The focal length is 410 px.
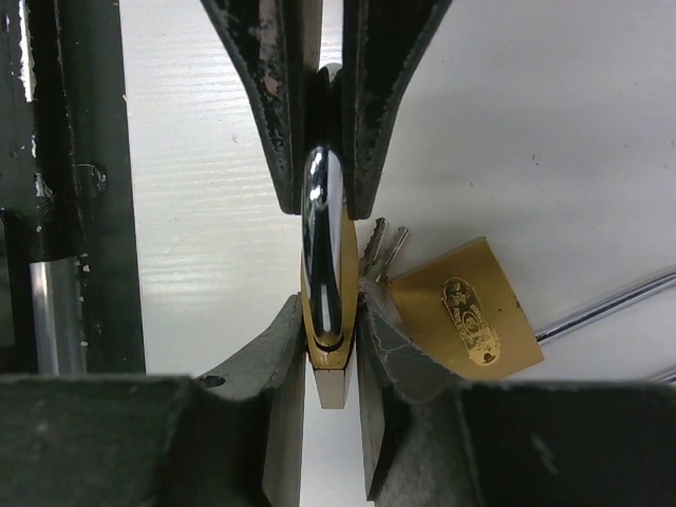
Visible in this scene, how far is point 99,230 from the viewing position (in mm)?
215

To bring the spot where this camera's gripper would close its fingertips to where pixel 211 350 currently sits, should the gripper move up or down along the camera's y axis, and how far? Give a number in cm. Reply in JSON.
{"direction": "down", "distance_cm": 2.8}

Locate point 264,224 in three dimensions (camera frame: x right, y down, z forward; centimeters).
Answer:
(-3.3, -1.4, 18.8)

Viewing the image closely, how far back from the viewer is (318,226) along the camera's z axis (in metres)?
0.079

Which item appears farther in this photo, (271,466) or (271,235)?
(271,235)

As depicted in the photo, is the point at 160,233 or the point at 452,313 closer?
the point at 452,313

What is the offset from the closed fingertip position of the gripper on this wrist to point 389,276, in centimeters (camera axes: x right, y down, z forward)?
(2.4, -0.7, 3.3)

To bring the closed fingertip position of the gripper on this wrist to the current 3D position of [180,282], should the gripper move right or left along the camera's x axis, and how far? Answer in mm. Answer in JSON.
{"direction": "left", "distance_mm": 73}

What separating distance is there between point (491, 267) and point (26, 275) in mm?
217

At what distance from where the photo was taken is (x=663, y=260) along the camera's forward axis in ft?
0.556

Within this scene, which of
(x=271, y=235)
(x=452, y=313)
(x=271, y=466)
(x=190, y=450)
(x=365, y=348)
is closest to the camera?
(x=190, y=450)

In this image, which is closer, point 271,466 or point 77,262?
point 271,466

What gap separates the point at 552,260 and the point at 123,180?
21.1 cm

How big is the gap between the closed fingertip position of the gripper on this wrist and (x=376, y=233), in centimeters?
4.4

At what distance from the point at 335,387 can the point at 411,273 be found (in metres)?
0.066

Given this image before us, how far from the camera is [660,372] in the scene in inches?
6.80

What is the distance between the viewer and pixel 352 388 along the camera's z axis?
0.188 metres

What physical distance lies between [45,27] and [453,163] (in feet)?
0.675

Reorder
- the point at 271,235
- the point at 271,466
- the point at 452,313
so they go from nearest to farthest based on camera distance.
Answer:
1. the point at 271,466
2. the point at 452,313
3. the point at 271,235

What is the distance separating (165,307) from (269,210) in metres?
0.069

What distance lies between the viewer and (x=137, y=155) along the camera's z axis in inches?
7.57

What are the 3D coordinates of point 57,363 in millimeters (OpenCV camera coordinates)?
(-142, 55, 206)

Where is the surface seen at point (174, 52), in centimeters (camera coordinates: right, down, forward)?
(-7.5, -9.3, 18.7)

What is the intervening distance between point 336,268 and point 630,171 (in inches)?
5.97

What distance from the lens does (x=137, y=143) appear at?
19.2 centimetres

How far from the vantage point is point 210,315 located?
0.637 feet

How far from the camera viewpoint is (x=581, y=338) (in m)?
0.175
